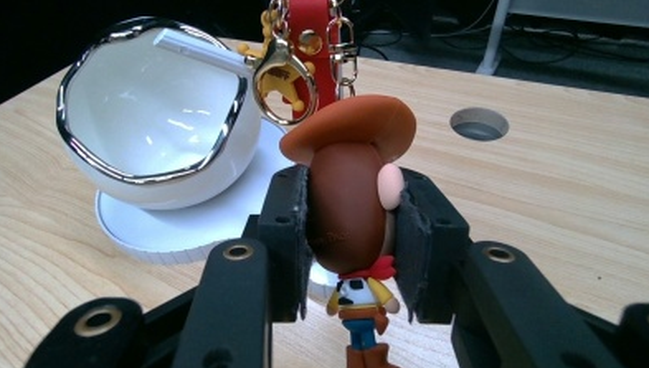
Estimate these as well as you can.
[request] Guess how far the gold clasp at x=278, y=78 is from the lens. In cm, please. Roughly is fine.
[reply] 11 cm
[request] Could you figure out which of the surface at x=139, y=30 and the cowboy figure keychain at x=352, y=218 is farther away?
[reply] The surface at x=139, y=30
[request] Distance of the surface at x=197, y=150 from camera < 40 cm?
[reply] Yes
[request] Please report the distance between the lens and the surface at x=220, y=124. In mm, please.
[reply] 290 mm
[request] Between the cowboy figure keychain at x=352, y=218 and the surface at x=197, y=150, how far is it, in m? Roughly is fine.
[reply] 0.23 m
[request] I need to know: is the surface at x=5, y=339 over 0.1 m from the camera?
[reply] Yes
